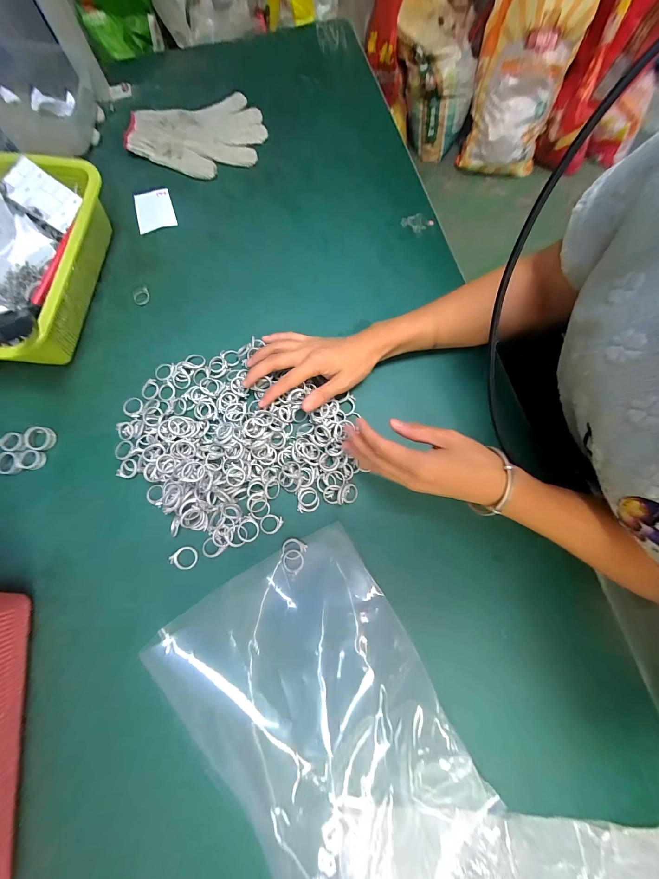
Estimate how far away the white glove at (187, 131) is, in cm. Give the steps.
Endpoints: (126, 150), (264, 124)
True span ≈ 21.6 cm
Span in the image = sqrt((264 - 126)^2 + (150 - 124)^2) = 140 px
Focal length ≈ 310 px
Depth = focal length * true span / span in the image = 310 * 21.6 / 140 = 47.8 cm
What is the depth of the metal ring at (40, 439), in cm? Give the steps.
Endpoints: (23, 437), (57, 437)
True span ≈ 3.9 cm
Span in the image = 57 - 23 = 34 px
Depth = focal length * true span / span in the image = 310 * 3.9 / 34 = 35.6 cm
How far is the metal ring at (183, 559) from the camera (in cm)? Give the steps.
Endpoints: (169, 558), (198, 558)
True span ≈ 3.1 cm
Span in the image = 198 - 169 = 29 px
Depth = focal length * true span / span in the image = 310 * 3.1 / 29 = 33.1 cm
